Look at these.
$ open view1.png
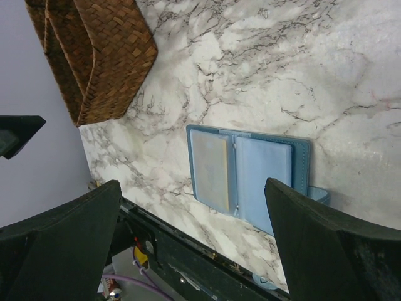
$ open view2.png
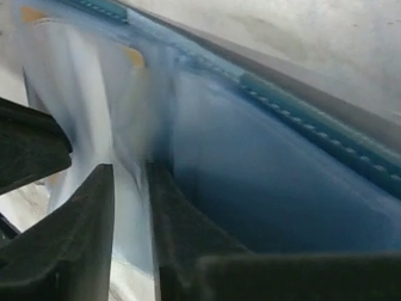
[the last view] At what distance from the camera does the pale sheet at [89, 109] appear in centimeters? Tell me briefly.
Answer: That's 15.4 centimetres.
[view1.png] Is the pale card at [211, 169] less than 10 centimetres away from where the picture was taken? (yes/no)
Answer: No
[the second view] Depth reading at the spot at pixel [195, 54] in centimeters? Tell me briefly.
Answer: Somewhere near 11.6 centimetres.
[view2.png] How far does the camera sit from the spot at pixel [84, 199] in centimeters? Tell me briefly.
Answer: Around 10.7 centimetres.
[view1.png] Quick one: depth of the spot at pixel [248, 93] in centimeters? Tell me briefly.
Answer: That's 23.0 centimetres.
